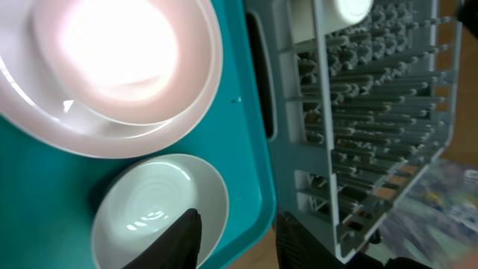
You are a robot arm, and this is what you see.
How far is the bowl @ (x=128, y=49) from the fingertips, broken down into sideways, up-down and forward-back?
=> The gripper-frame move from the fingertips to the bowl @ (x=128, y=49) is 9.5 cm to the left, 4.7 cm up and 14.9 cm forward.
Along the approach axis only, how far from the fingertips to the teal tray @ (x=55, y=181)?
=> Depth-wise, along the approach, the teal tray @ (x=55, y=181) lies in front of the fingers by 8.6 cm.
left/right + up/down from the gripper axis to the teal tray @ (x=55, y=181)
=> The sideways and vertical offset from the gripper's axis to the teal tray @ (x=55, y=181) is 14.7 cm to the left and 4.6 cm down.
